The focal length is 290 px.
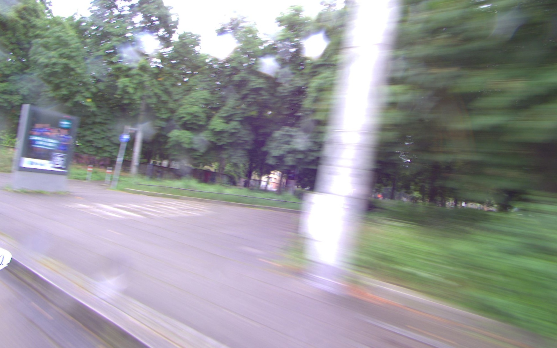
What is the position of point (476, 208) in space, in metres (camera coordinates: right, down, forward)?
(6.36, 0.83, 9.27)

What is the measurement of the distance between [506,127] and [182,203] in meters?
10.7

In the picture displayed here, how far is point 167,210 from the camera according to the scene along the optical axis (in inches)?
358

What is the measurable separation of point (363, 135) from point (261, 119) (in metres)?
20.6

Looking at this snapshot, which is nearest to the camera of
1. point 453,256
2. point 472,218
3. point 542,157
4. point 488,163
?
point 453,256

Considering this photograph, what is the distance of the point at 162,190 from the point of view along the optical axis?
13.4m

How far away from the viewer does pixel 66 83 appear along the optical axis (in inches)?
750

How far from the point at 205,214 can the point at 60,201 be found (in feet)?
13.4

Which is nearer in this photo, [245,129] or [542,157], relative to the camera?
[542,157]

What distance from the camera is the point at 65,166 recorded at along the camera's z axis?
9.71 m

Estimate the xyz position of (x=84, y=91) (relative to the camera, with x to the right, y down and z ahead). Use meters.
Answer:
(-13.58, -6.05, 19.94)

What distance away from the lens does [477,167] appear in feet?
19.2

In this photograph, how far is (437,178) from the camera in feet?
90.3

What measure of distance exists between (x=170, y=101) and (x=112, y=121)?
4.71m

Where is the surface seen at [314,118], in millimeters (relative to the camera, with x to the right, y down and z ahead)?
(908, -1598, 7474)

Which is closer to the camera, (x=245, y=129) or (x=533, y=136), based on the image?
(x=533, y=136)

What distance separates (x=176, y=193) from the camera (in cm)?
1338

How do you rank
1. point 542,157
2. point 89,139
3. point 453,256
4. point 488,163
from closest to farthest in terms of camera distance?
1. point 453,256
2. point 488,163
3. point 542,157
4. point 89,139

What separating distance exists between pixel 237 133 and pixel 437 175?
68.2ft

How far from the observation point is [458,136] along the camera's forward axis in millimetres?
5882

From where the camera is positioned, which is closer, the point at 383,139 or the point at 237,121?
the point at 383,139

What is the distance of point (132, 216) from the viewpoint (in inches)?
287

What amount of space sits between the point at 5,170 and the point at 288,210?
1478 cm
